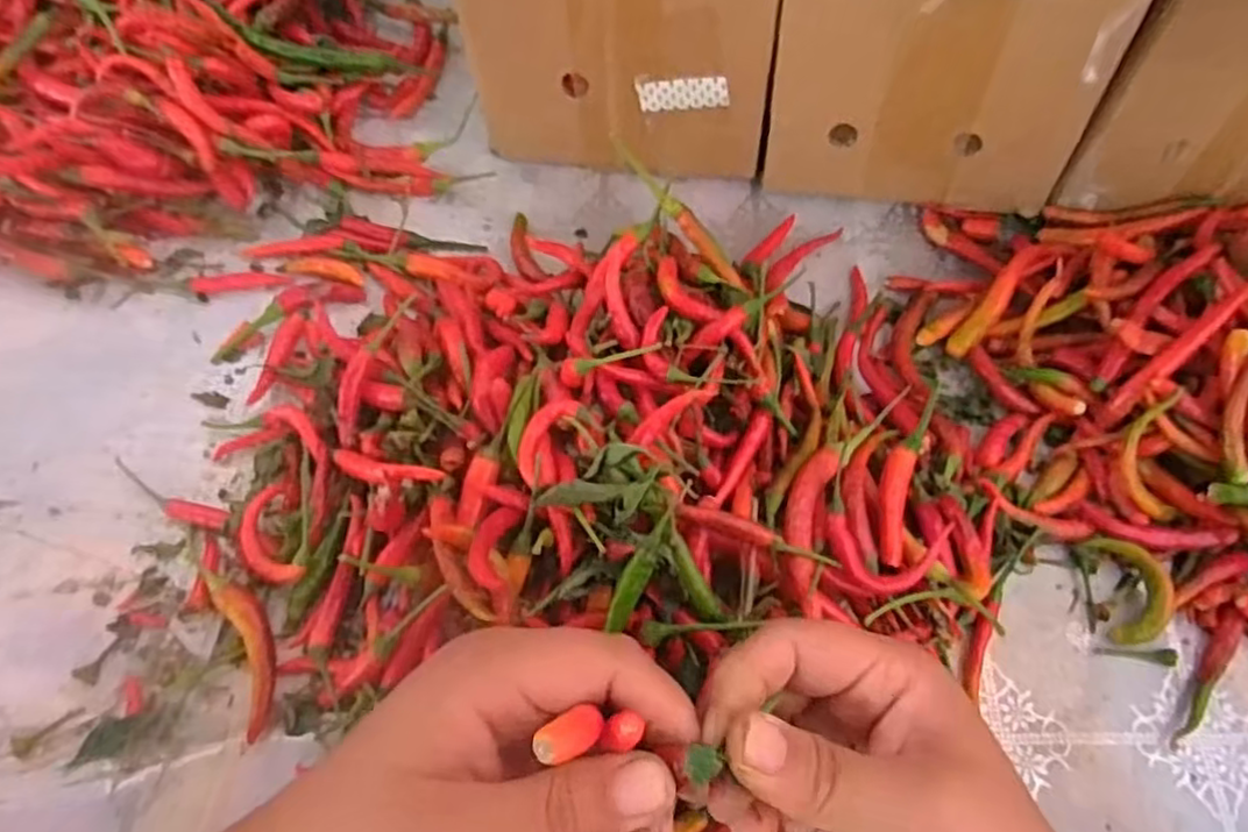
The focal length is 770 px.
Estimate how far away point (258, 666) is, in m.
0.30
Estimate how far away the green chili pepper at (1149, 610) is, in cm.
33.5
